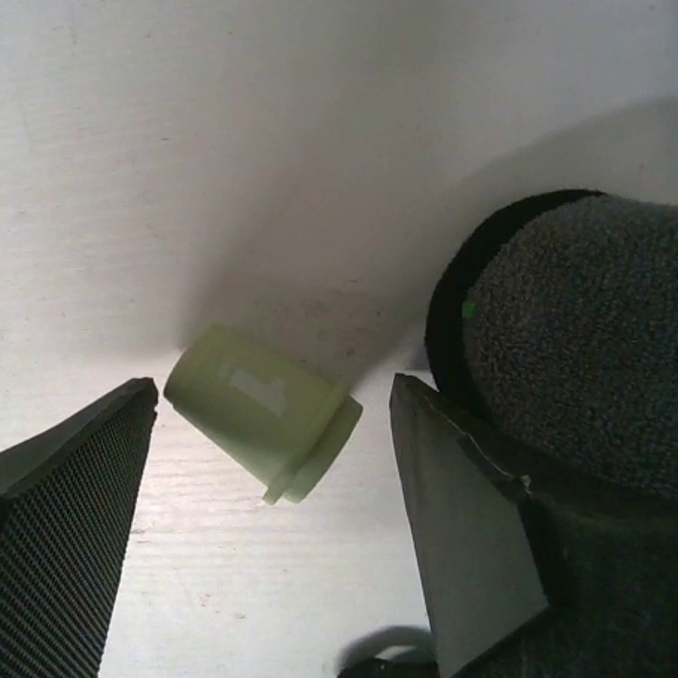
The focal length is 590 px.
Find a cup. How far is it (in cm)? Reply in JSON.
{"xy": [283, 420], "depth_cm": 13.2}
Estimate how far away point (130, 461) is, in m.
0.13
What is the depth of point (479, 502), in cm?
8.6
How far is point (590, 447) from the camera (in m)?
0.12
